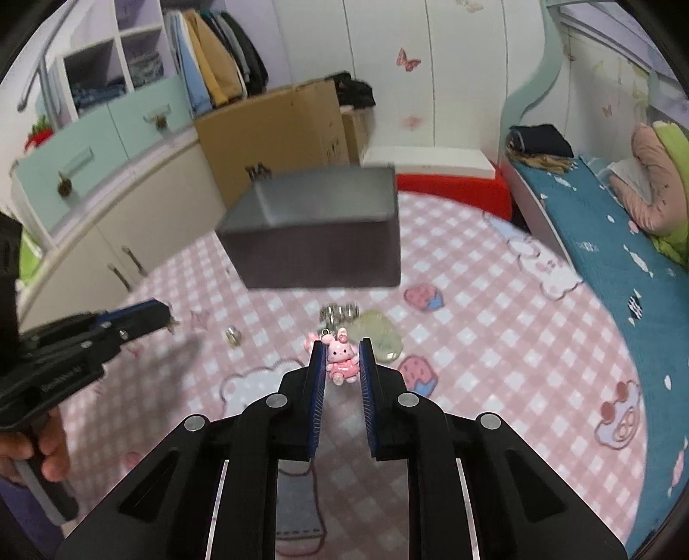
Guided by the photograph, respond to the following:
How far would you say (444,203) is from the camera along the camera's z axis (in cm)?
29.0

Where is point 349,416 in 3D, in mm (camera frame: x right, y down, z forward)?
(6, 81, 152)

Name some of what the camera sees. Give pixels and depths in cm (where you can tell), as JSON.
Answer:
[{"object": "red stool", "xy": [452, 189], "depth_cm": 109.5}, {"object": "pale green pendant", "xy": [380, 337], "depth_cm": 17.6}, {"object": "pink bunny charm", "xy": [342, 359], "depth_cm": 14.1}, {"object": "small ring", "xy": [234, 335]}]

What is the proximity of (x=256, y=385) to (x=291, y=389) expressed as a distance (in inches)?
4.13

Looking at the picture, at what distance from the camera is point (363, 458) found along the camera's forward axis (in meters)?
0.132

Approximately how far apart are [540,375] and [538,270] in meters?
0.108

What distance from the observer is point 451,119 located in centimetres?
114.4

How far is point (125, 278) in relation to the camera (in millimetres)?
602

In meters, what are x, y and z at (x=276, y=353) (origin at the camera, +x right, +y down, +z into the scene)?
(-0.048, 0.050, 0.194)

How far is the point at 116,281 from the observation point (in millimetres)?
570

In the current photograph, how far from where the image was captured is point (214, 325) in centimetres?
22.3

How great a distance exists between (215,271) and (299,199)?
0.124 metres

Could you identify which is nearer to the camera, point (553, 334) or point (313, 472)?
point (313, 472)

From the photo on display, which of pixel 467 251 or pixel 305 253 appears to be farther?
pixel 467 251

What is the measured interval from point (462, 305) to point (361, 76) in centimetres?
143.0

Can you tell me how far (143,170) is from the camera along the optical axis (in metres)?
0.639

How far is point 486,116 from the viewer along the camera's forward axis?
3.470ft

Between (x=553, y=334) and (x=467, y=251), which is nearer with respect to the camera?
(x=553, y=334)
